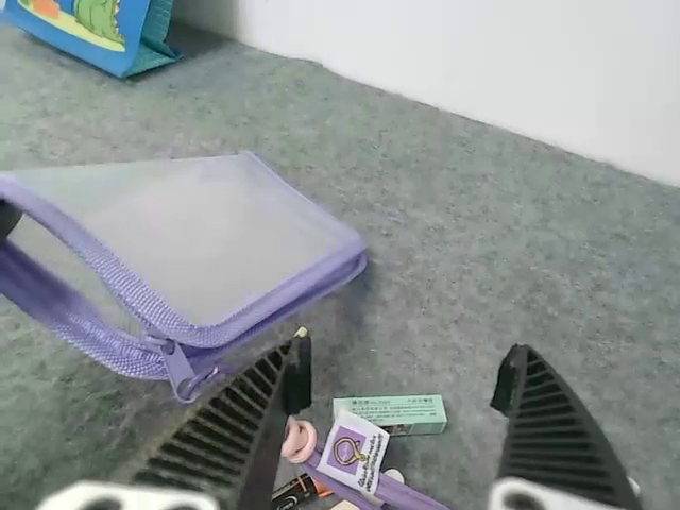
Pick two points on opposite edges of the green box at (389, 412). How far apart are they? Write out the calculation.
Actual size ≈ 2.0 cm
Edge pixels: (389, 395), (391, 434)
Size in the image = √((391 − 389)² + (434 − 395)²) = 39 px
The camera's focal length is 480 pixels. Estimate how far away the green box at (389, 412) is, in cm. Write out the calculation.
Depth = focal length × actual size ÷ size in the image = 480 × 2.0 ÷ 39 = 24.6 cm
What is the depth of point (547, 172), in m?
0.43
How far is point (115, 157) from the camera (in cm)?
40.7
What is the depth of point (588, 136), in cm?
45.1
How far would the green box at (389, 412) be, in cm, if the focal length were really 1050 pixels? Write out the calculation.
Depth = focal length × actual size ÷ size in the image = 1050 × 2.0 ÷ 39 = 53.8 cm
